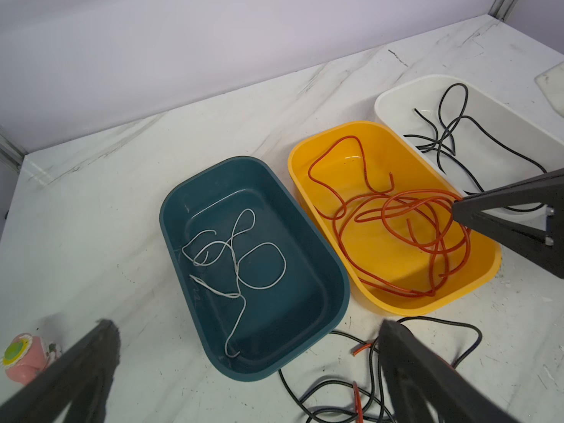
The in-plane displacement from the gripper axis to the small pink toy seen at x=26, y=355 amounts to 0.241 metres to the left and 0.189 metres down.
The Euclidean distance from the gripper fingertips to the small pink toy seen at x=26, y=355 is 0.328 metres.
